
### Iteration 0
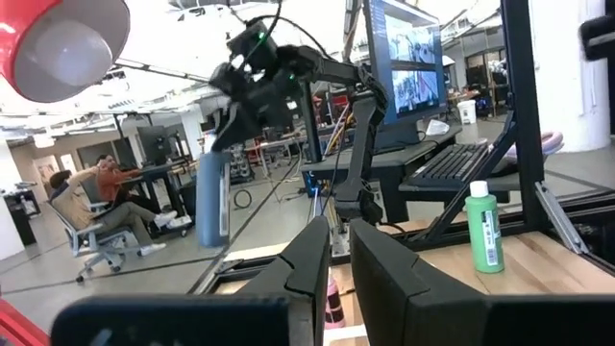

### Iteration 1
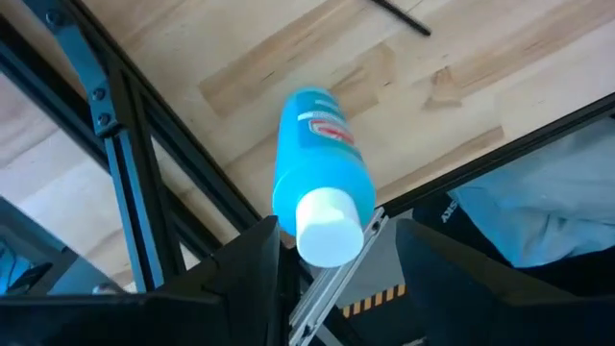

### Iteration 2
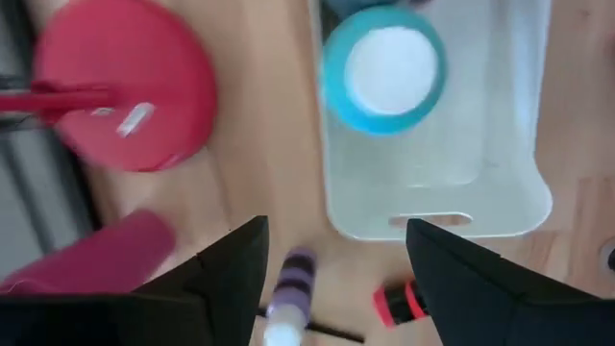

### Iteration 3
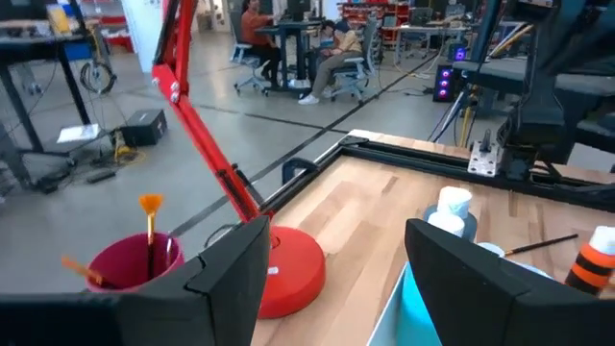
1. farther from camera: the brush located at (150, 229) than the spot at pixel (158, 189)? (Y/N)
N
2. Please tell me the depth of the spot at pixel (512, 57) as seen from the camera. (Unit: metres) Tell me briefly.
About 1.10 meters from the camera.
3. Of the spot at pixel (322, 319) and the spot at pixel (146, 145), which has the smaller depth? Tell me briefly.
I'd say the spot at pixel (322, 319).
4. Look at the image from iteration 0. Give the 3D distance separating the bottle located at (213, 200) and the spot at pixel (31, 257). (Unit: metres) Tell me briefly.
approx 5.53 meters
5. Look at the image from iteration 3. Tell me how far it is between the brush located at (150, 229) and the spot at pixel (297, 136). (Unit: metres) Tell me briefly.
It's about 2.82 meters.
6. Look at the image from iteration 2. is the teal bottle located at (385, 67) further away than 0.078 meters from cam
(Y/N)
Y
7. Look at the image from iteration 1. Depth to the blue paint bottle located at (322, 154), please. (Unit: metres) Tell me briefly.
About 0.14 meters.
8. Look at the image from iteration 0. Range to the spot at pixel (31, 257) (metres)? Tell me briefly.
4.33 meters from the camera.
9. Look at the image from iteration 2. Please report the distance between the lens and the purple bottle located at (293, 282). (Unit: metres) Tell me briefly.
Looks like 0.26 meters.
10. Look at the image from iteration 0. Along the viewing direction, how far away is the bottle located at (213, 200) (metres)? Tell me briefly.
Roughly 0.44 meters.
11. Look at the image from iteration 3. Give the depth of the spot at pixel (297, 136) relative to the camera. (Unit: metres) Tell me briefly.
Approximately 3.08 meters.
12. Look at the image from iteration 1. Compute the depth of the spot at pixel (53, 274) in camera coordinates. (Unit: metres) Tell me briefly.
1.13 meters, roughly.
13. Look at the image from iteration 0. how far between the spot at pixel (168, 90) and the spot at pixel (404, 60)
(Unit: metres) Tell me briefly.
Around 4.92 meters, point to point.
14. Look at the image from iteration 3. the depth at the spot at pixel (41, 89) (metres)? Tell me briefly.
Estimated at 3.97 meters.
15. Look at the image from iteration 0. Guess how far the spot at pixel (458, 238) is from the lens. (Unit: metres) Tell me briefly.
Roughly 0.67 meters.
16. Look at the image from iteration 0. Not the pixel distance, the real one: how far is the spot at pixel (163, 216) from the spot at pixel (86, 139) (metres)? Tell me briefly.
About 2.29 meters apart.
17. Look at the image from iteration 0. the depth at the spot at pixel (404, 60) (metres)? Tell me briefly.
It's about 1.07 meters away.
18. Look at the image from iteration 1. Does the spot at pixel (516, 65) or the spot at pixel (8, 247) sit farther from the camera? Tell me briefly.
The spot at pixel (8, 247), I'd say.
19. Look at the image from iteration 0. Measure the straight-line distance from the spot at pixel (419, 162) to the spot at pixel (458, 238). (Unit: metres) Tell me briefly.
Close to 0.44 meters.
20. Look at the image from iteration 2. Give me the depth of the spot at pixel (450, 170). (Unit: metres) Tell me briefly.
Roughly 0.27 meters from the viewpoint.
